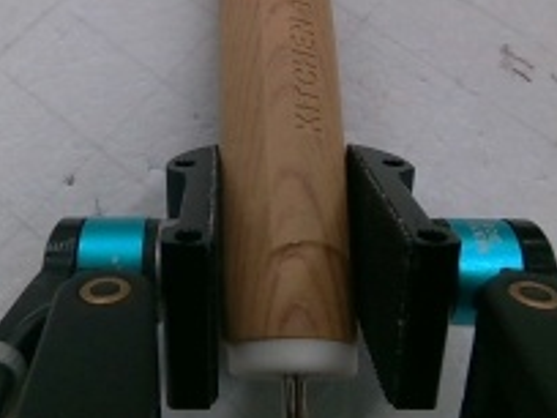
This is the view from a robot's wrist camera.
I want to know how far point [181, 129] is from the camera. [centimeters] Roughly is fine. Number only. 12
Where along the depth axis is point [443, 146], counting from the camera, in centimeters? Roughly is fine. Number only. 12
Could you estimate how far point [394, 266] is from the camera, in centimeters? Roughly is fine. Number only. 8
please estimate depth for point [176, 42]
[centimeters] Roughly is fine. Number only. 13
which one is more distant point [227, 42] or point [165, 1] point [165, 1]
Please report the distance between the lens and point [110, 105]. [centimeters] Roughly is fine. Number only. 12
